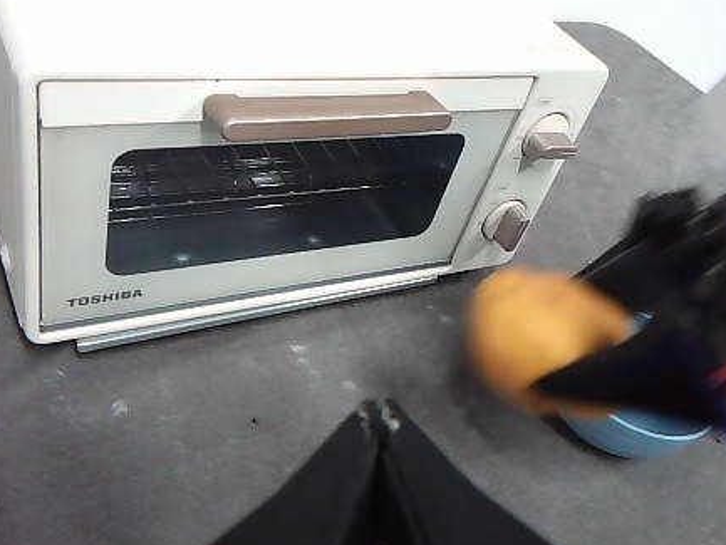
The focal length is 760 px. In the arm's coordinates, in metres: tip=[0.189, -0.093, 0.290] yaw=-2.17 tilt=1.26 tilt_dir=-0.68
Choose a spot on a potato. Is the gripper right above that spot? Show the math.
Potato: at (542, 339)
Spot straight below the gripper: below the image
Error right in the image ≈ 0.123 m
Error up in the image ≈ 0.200 m
Image right, in the arm's axes = (cos(yaw), sin(yaw)) = (cos(-2.17), sin(-2.17)) = (-0.564, -0.826)
Image up, in the arm's axes = (-sin(yaw), cos(yaw)) = (0.826, -0.564)
Move = error right × image right + error up × image up = 0.123 × (-0.564, -0.826) + 0.200 × (0.826, -0.564) = (0.096, -0.214) m
Goal = tip + move = (0.189, -0.093) + (0.096, -0.214) = (0.285, -0.307) m
Distance to move = √(0.096² + (-0.214)²) = 0.235 m
Lined up (within 0.02 m)? 0.235 ≥ 0.02, so no
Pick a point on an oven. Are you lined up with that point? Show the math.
Oven: at (267, 119)
Spot straight below the gripper: below the image
Error right in the image ≈ -0.034 m
Error up in the image ≈ 0.252 m
Image right, in the arm's axes = (cos(yaw), sin(yaw)) = (cos(-2.17), sin(-2.17)) = (-0.564, -0.826)
Image up, in the arm's axes = (-sin(yaw), cos(yaw)) = (0.826, -0.564)
Move = error right × image right + error up × image up = -0.034 × (-0.564, -0.826) + 0.252 × (0.826, -0.564) = (0.227, -0.114) m
Goal = tip + move = (0.189, -0.093) + (0.227, -0.114) = (0.416, -0.207) m
Distance to move = √(0.227² + (-0.114)²) = 0.254 m
Lined up (within 0.02 m)? 0.254 ≥ 0.02, so no
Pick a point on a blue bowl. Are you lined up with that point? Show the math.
Blue bowl: at (634, 430)
Spot straight below the gripper: below the image
Error right in the image ≈ 0.227 m
Error up in the image ≈ 0.234 m
Image right, in the arm's axes = (cos(yaw), sin(yaw)) = (cos(-2.17), sin(-2.17)) = (-0.564, -0.826)
Image up, in the arm's axes = (-sin(yaw), cos(yaw)) = (0.826, -0.564)
Move = error right × image right + error up × image up = 0.227 × (-0.564, -0.826) + 0.234 × (0.826, -0.564) = (0.065, -0.319) m
Goal = tip + move = (0.189, -0.093) + (0.065, -0.319) = (0.254, -0.412) m
Distance to move = √(0.065² + (-0.319)²) = 0.326 m
Lined up (within 0.02 m)? 0.326 ≥ 0.02, so no
